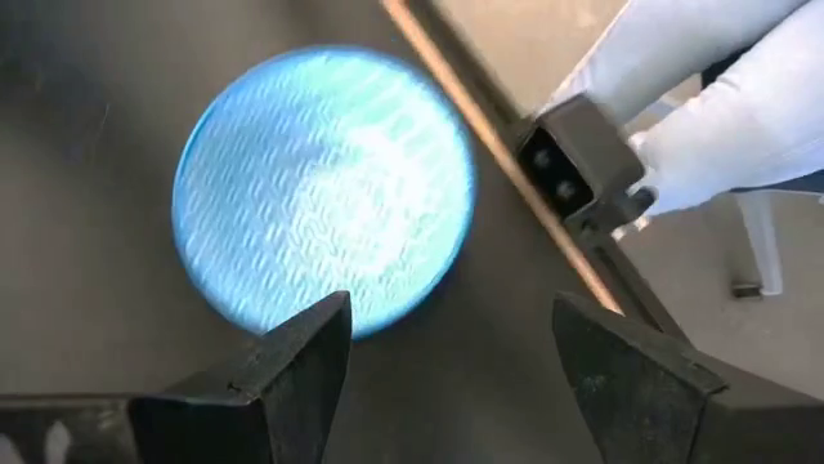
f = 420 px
* **lateral correction for the light blue bowl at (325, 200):** Left by 52 millimeters.
* **the light blue bowl forward separation from the jaw tips along the approach axis:** 88 millimeters.
